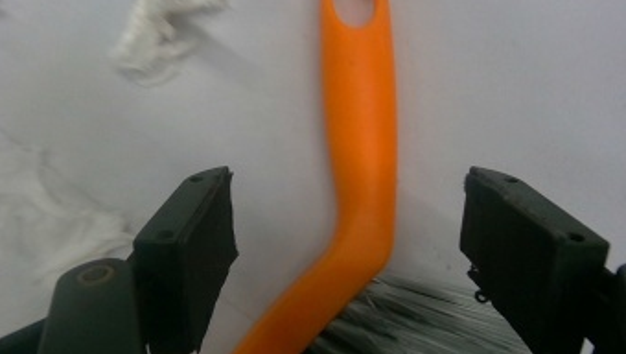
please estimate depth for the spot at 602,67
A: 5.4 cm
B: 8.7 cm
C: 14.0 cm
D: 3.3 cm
C
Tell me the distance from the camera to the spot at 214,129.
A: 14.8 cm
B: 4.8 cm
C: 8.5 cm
A
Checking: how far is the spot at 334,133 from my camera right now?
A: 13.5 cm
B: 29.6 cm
A
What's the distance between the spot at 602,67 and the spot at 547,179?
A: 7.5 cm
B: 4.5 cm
B
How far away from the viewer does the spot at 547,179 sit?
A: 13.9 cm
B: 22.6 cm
A
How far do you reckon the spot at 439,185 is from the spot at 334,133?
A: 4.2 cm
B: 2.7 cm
A
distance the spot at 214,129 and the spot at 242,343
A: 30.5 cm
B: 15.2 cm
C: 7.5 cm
C
